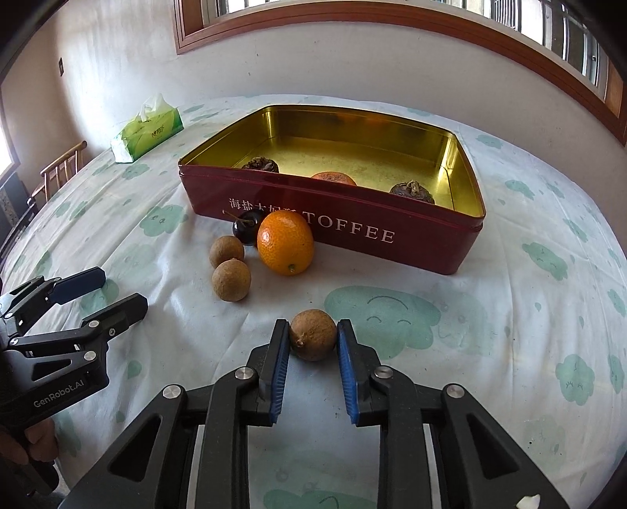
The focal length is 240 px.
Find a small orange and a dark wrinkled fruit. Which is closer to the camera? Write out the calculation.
Small orange: pixel (284, 237), depth: about 13.5 cm
Dark wrinkled fruit: pixel (258, 163), depth: about 19.9 cm
Depths: 13.5 < 19.9
Closer to the camera: small orange
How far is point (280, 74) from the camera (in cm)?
54.4
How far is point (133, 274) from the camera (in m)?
0.159
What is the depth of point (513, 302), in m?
0.132
